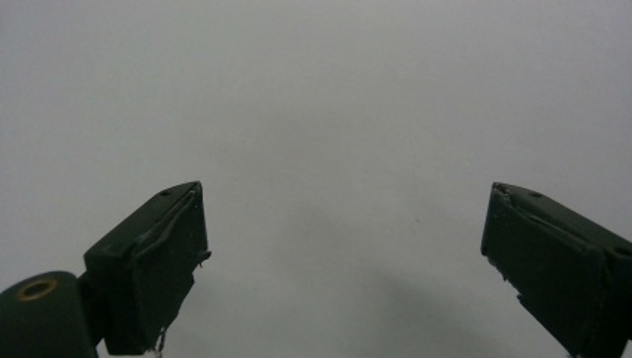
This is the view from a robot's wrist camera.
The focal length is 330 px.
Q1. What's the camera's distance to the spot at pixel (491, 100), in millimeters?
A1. 179

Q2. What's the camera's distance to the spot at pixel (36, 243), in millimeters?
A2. 130

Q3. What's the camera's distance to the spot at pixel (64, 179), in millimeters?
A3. 145

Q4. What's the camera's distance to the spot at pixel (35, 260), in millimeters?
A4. 127

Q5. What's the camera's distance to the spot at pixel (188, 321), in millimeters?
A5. 117

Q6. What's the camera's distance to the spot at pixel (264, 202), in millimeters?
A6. 142

